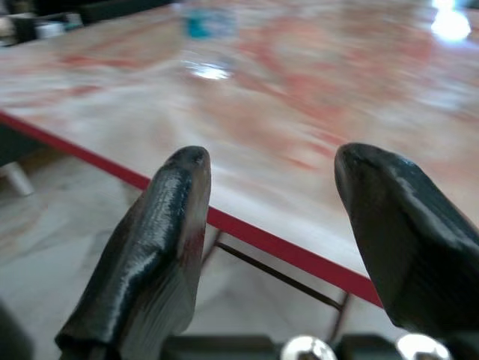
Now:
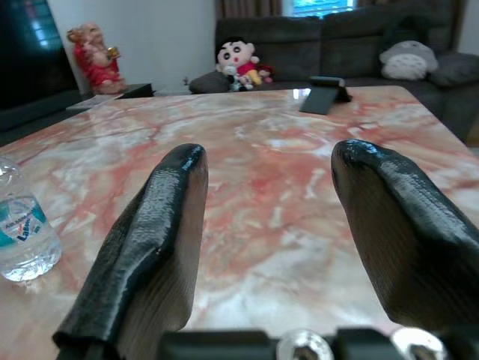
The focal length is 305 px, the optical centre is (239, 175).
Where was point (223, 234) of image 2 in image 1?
[379, 76]
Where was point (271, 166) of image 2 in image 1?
[425, 43]
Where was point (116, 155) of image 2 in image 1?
[259, 22]
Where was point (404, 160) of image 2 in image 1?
on the gripper
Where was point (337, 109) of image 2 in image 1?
out of view
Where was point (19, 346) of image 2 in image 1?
[217, 106]
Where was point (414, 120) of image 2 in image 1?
out of view
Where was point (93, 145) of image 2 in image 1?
[235, 14]
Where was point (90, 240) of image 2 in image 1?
[252, 65]
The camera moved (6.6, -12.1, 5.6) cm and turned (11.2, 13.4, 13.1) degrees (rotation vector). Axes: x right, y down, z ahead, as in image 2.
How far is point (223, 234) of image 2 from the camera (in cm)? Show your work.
In image 1: (379, 76)
Lens distortion: small
With the camera's turn undone = (379, 76) rotated by (-11.2, -13.4, -13.1) degrees = (279, 125)
Parallax in y = 125 − 234 = -109 px
Pixels from centre = 125 − 175 = -50 px
Depth = (focal length × move down − pixels from centre × move ahead) / parallax = (305 × (-12.1) − (-50) × 5.6) / (-109) = (-3690.5 − (-280)) / (-109) = -3410.5 / (-109) = 31.3 cm
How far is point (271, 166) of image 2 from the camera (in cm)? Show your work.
In image 1: (425, 43)
Lens distortion: small
With the camera's turn undone = (425, 43) rotated by (-11.2, -13.4, -13.1) degrees = (308, 93)
Parallax in y = 93 − 166 = -73 px
Pixels from centre = 93 − 175 = -82 px
Depth = (focal length × move down − pixels from centre × move ahead) / parallax = (305 × (-12.1) − (-82) × 5.6) / (-73) = (-3690.5 − (-459.2)) / (-73) = -3231.3 / (-73) = 44.3 cm
